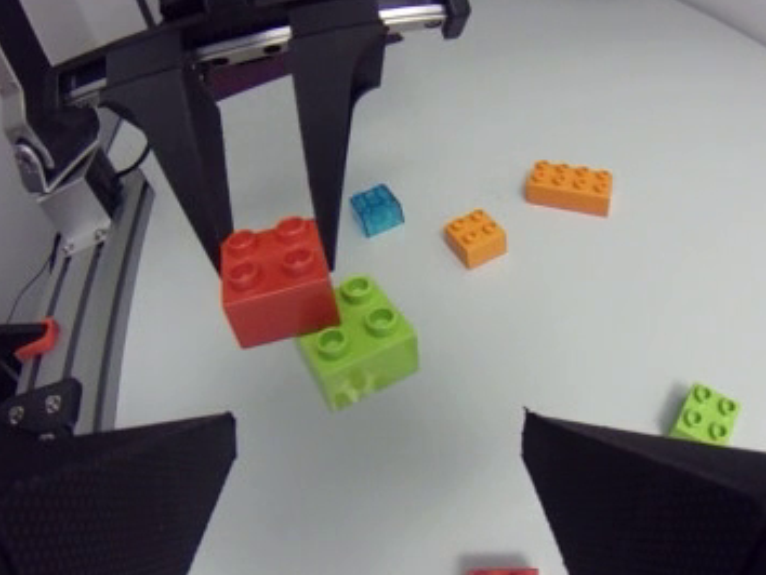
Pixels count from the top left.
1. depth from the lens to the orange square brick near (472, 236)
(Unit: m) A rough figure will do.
I'd estimate 0.32 m.
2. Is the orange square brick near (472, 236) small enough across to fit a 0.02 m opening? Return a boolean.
False
